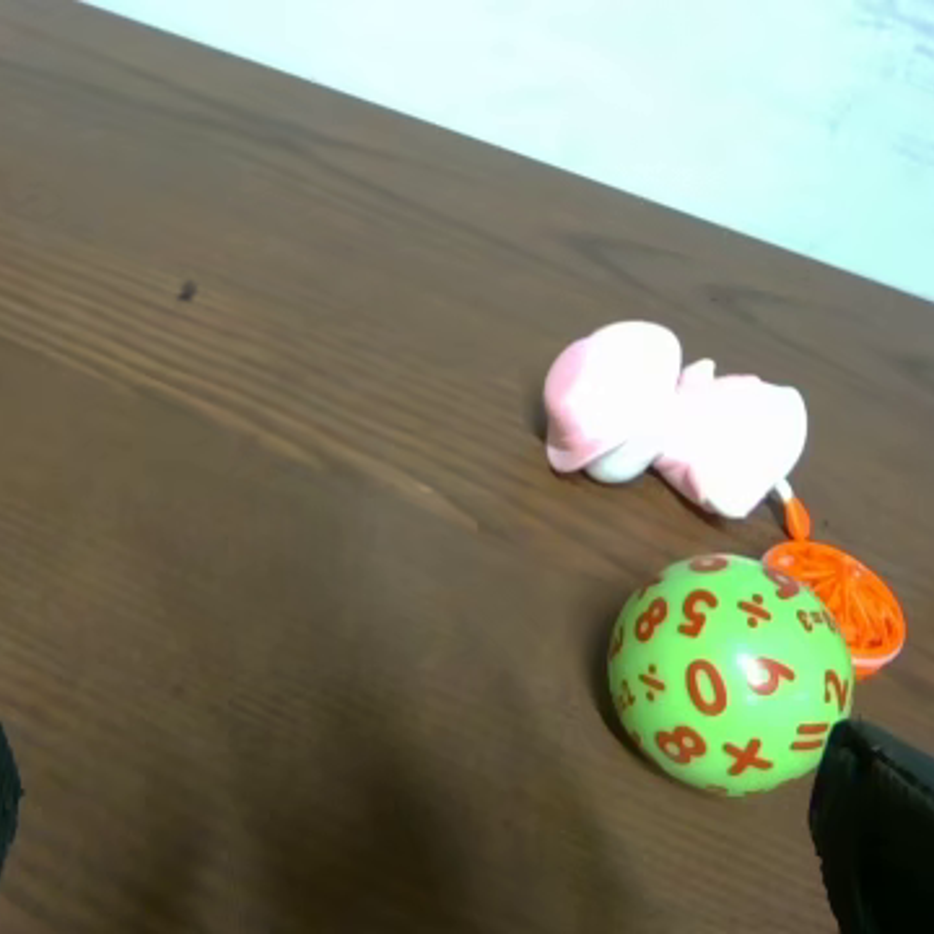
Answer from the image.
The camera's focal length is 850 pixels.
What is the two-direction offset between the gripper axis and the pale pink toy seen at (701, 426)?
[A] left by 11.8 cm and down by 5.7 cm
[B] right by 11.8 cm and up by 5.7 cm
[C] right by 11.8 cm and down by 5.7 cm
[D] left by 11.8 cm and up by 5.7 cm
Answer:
[C]
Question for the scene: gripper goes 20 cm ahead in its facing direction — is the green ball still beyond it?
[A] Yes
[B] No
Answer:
[B]
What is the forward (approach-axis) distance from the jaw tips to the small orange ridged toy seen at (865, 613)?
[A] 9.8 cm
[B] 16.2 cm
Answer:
[B]
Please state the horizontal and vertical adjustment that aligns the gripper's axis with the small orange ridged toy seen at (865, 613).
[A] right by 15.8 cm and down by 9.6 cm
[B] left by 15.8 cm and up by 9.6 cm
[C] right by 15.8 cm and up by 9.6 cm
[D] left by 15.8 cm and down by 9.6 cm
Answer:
[A]
